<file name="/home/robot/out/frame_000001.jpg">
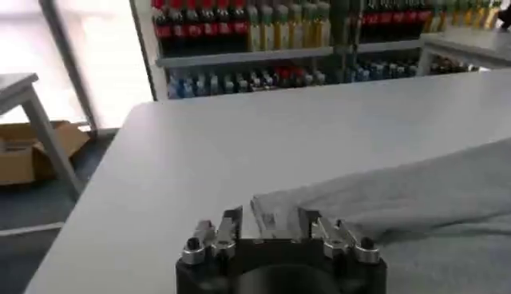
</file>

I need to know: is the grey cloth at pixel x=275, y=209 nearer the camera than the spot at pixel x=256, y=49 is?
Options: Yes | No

Yes

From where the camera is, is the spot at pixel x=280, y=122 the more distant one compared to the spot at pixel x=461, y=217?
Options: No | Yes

Yes

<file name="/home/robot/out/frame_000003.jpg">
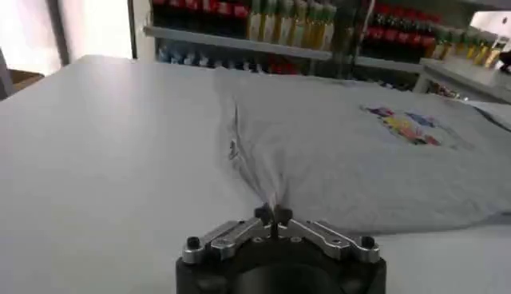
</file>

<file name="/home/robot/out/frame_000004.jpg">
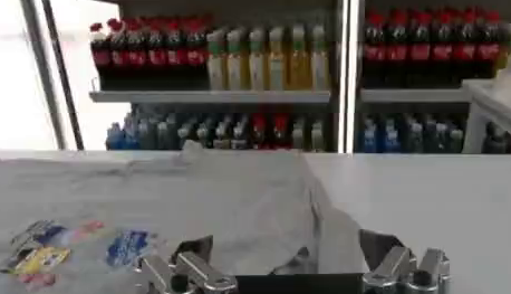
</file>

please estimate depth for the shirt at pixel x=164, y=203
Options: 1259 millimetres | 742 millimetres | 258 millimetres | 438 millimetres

438 millimetres

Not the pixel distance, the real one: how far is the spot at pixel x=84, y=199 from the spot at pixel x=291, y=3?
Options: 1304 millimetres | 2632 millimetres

1304 millimetres

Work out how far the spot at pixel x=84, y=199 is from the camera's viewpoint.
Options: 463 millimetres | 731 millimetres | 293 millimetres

463 millimetres

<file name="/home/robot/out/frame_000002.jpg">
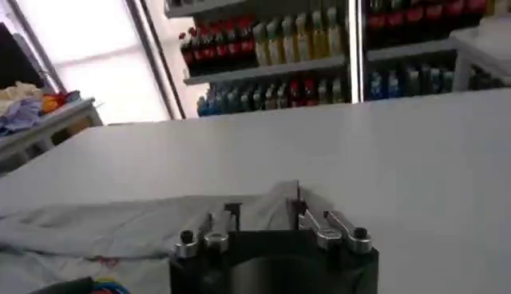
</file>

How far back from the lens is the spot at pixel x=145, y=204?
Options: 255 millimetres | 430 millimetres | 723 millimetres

430 millimetres

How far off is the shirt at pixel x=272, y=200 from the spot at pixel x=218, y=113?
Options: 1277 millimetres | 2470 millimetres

1277 millimetres

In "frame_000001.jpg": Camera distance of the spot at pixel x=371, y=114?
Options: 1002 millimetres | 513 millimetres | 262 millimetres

513 millimetres

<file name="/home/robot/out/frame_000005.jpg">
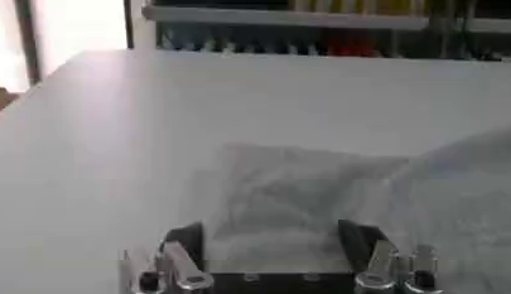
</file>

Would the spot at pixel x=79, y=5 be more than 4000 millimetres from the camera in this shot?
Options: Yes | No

No

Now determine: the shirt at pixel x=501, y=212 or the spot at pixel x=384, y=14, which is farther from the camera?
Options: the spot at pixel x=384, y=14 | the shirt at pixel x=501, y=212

the spot at pixel x=384, y=14

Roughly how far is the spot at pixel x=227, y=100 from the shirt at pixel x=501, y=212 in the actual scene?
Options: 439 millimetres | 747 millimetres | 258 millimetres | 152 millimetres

258 millimetres

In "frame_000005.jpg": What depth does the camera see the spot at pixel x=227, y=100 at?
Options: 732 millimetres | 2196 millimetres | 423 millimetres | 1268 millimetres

423 millimetres

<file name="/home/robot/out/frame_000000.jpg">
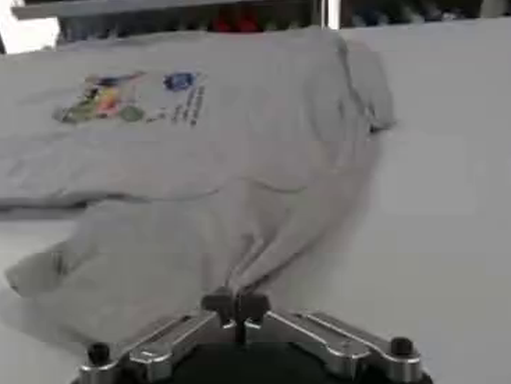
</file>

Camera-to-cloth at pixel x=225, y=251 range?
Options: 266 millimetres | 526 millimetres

266 millimetres

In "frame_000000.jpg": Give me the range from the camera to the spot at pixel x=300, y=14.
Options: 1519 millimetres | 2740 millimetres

1519 millimetres

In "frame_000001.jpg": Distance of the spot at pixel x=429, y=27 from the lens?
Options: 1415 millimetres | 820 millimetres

1415 millimetres

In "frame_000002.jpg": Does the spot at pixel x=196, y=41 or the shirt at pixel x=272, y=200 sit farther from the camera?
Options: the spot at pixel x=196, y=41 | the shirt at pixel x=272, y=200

the spot at pixel x=196, y=41

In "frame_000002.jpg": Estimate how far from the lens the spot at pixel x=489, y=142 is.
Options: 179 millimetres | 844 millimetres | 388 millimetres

388 millimetres

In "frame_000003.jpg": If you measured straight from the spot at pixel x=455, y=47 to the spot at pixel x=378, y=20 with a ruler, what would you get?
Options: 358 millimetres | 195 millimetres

358 millimetres

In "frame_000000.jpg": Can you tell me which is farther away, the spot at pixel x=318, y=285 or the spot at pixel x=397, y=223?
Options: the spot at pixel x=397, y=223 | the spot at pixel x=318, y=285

the spot at pixel x=397, y=223

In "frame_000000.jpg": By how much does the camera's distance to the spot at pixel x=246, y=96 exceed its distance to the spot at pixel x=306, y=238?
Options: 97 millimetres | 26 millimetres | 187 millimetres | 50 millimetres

187 millimetres

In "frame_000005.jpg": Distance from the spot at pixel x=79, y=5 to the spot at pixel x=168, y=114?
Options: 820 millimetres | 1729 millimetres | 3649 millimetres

1729 millimetres

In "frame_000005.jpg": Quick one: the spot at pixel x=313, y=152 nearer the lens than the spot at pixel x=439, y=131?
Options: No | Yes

Yes

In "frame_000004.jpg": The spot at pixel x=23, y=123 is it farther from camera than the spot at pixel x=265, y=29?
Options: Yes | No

Yes

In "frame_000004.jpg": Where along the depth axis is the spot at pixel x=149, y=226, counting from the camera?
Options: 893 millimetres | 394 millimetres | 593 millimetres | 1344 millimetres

394 millimetres

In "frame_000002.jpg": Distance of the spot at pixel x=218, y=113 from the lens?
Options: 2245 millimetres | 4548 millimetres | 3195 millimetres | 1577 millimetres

1577 millimetres

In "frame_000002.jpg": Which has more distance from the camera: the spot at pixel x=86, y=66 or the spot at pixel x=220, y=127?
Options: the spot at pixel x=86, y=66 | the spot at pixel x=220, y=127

the spot at pixel x=86, y=66

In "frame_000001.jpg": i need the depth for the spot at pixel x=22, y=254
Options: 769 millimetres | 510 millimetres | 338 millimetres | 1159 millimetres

1159 millimetres

